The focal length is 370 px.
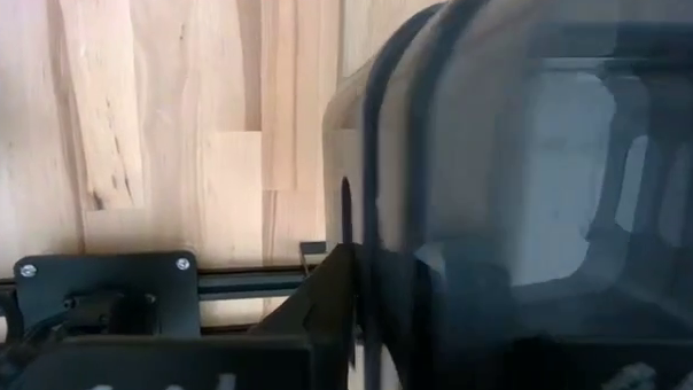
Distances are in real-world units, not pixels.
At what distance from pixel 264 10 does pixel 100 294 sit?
250 mm

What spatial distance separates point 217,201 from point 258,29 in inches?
5.61

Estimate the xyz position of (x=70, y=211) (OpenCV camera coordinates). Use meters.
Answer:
(-0.216, 0.013, 0.281)

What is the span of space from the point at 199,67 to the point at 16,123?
13.6cm

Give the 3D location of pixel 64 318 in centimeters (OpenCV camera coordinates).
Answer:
(-20.0, 8.7, 25.4)

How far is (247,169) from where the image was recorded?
30.9cm

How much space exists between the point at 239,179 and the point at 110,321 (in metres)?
0.14

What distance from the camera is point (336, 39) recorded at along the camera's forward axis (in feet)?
1.00

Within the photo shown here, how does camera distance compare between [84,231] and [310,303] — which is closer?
[310,303]

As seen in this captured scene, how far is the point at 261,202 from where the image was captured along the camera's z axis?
31.8 cm

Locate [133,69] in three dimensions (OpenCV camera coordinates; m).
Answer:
(-0.160, -0.094, 0.272)

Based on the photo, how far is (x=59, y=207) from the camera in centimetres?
27.8

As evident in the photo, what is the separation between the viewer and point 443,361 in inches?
2.48

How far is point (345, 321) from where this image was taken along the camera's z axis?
70mm

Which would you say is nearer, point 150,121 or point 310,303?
point 310,303

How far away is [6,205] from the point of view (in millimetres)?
269

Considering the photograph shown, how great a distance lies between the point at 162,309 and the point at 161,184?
0.10 meters

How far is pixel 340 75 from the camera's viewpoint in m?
0.31

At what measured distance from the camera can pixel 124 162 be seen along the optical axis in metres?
0.28

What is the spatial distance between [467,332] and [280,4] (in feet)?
0.97
